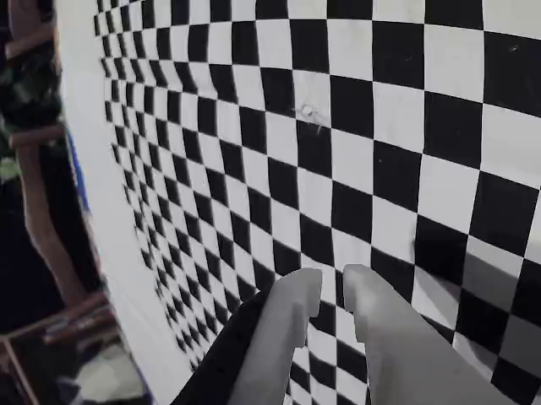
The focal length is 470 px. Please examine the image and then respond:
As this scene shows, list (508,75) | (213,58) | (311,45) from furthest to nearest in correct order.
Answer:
(213,58)
(311,45)
(508,75)

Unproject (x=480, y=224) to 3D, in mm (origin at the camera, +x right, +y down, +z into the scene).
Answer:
(53, 7, 130)

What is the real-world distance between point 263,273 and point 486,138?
0.149 metres

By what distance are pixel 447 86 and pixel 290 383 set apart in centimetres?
20.6

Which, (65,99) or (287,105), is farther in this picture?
(65,99)

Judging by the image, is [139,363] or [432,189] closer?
[432,189]

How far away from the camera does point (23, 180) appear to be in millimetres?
709

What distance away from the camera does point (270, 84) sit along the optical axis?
0.185m

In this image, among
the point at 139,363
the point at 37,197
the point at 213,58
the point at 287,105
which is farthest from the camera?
the point at 37,197

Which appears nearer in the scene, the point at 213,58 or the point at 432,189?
the point at 432,189

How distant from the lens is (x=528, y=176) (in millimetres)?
113

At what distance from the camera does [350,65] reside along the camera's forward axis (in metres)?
0.149

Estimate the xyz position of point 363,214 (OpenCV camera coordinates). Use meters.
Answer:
(0.022, 0.006, 0.168)

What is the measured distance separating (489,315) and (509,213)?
3.8 cm

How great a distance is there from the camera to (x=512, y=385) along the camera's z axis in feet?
0.443

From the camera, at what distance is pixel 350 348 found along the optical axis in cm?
20.3

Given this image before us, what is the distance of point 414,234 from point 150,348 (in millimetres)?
491

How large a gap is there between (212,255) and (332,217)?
12.5cm

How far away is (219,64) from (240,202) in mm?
71

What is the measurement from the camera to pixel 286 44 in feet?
0.554

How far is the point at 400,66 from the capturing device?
0.134 m

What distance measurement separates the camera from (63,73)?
0.479 m

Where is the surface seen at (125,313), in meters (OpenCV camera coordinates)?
(-0.251, 0.161, 0.591)
